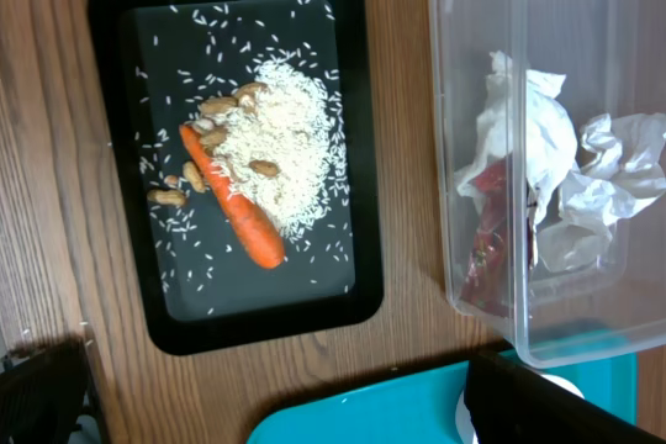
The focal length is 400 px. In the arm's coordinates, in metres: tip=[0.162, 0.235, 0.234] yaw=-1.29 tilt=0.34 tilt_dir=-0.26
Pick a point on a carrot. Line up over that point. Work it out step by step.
Carrot: at (258, 234)
Spot straight below the gripper: (224, 217)
Gap right in the picture ≈ 0.025 m
Gap up in the picture ≈ -0.011 m
Picture right, in the arm's axes = (cos(yaw), sin(yaw)) = (cos(-1.29), sin(-1.29)) = (0.277, -0.961)
Picture up, in the arm's axes = (-sin(yaw), cos(yaw)) = (0.961, 0.277)
Move = gap right × picture right + gap up × picture up = 0.025 × (0.277, -0.961) + (-0.011) × (0.961, 0.277) = (-0.004, -0.027) m
New position = tip + move = (0.162, 0.235) + (-0.004, -0.027) = (0.158, 0.208) m
Distance to move = √((-0.004)² + (-0.027)²) = 0.027 m
Lined up to begin with (within 0.02 m)? 0.027 ≥ 0.02, so no
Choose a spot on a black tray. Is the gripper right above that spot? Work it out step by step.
Black tray: at (258, 304)
Spot straight below the gripper: (224, 217)
Gap right in the picture ≈ 0.028 m
Gap up in the picture ≈ -0.077 m
Picture right, in the arm's axes = (cos(yaw), sin(yaw)) = (cos(-1.29), sin(-1.29)) = (0.277, -0.961)
Picture up, in the arm's axes = (-sin(yaw), cos(yaw)) = (0.961, 0.277)
Move = gap right × picture right + gap up × picture up = 0.028 × (0.277, -0.961) + (-0.077) × (0.961, 0.277) = (-0.066, -0.048) m
New position = tip + move = (0.162, 0.235) + (-0.066, -0.048) = (0.096, 0.187) m
Distance to move = √((-0.066)² + (-0.048)²) = 0.082 m
Lined up (within 0.02 m)? 0.082 ≥ 0.02, so no
